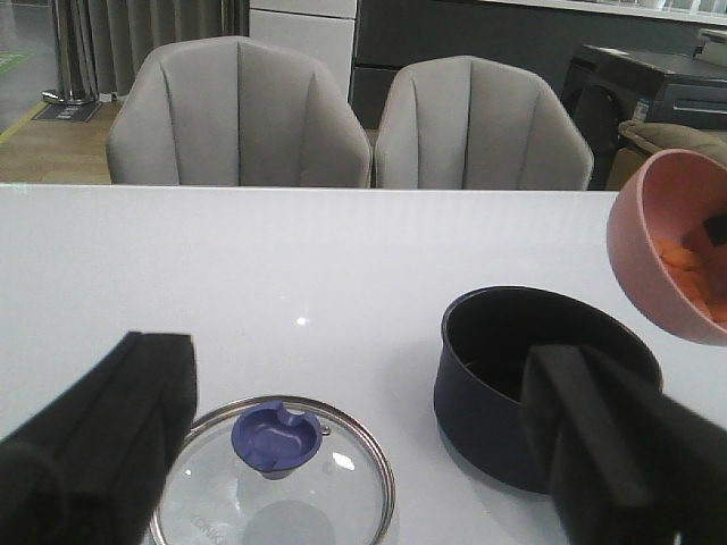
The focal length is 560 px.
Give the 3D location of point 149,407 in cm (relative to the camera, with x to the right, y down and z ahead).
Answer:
(-3.3, 2.4, 8.6)

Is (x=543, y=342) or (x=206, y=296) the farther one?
(x=206, y=296)

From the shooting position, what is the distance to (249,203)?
825 mm

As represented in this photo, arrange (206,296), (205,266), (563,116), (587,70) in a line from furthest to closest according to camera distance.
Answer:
(587,70) → (563,116) → (205,266) → (206,296)

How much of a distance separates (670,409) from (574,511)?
0.022 meters

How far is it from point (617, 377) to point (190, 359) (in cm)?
7.4

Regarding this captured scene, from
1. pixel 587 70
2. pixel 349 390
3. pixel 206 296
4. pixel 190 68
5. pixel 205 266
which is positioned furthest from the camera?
pixel 587 70

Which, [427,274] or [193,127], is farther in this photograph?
[193,127]

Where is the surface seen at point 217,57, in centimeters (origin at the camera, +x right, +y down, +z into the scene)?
(-27.3, -35.9, 105.0)

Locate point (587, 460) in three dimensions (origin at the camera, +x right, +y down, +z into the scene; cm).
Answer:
(3.3, 3.1, 8.5)

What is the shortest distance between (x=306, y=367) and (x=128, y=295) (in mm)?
218

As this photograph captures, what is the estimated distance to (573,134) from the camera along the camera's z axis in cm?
116.9

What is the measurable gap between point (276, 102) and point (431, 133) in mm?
326

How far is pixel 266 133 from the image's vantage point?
43.00 inches

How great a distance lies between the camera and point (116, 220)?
29.08 inches

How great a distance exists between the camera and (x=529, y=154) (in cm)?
120.9

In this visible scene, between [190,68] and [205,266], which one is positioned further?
[190,68]

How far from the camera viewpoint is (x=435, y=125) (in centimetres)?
117.9

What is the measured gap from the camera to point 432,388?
51.6 centimetres

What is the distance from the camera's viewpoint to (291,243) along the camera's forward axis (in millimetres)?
735

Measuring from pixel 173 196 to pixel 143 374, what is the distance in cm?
76.8

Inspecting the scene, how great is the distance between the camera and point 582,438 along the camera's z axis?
0.087 m

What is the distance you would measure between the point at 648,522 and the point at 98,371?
0.084 m
